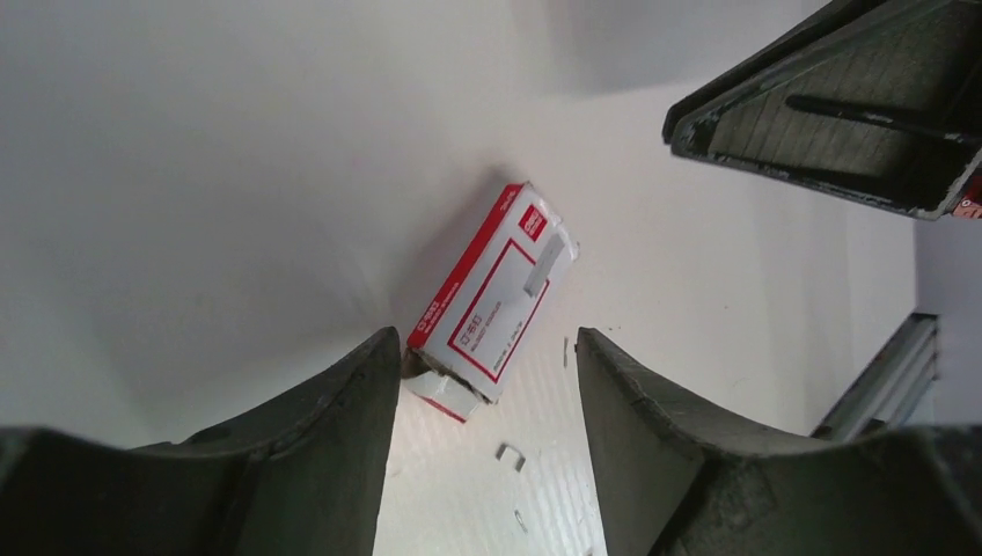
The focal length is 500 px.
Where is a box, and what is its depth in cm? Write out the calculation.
Location: (522, 249)
Opposite edges: (430, 404), (552, 211)
Size in the image = √((552 − 430)² + (404 − 211)²) = 228 px
Physical size ≈ 8.0 cm
Depth = focal length × physical size / size in the image = 500 × 8.0 / 228 = 17.5 cm
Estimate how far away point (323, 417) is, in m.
0.084
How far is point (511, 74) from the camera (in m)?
0.184
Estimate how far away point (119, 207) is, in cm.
11.6
